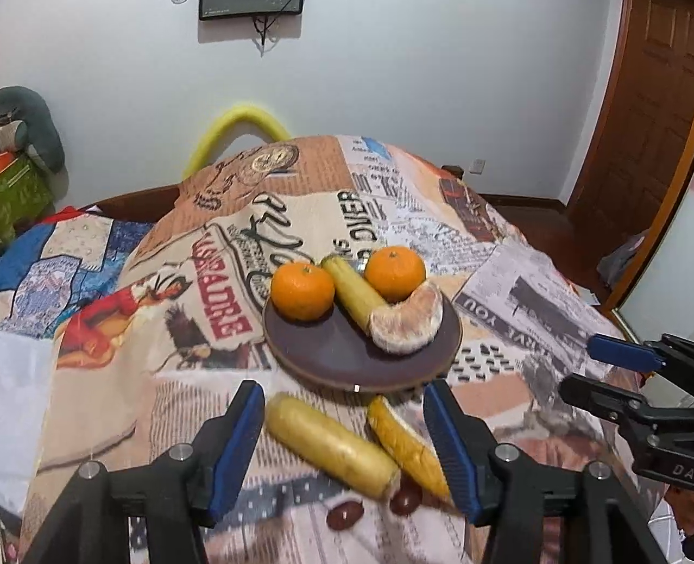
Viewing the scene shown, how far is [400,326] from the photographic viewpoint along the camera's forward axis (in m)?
0.290

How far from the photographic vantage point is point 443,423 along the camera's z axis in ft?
0.302

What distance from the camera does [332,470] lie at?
201mm

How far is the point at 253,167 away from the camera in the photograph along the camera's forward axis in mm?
601

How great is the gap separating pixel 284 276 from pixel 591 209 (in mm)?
2279

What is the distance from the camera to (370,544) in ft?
0.553

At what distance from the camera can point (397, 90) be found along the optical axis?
135.5cm

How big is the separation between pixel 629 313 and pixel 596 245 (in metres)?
0.884

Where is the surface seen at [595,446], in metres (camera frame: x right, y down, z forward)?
(0.238, 0.152, 0.223)

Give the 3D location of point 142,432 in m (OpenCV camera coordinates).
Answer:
(-0.164, 0.117, 0.209)

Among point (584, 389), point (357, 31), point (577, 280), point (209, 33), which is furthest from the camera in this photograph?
point (577, 280)

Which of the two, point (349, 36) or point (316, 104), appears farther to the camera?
point (316, 104)

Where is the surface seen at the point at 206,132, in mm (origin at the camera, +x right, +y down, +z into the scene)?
(-603, -654, 1249)

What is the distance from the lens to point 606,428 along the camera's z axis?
0.824 feet

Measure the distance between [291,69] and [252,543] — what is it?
4.855 ft

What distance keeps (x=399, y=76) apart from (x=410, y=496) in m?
1.570

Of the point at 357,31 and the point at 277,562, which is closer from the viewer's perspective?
the point at 277,562

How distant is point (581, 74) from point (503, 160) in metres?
0.860

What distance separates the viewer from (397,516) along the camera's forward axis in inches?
7.34

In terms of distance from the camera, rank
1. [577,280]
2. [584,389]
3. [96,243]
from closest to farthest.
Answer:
[584,389] → [96,243] → [577,280]

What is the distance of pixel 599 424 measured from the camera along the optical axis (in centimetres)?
24.8

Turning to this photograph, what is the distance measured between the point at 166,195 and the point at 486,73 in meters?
1.564

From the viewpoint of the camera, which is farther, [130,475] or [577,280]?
[577,280]
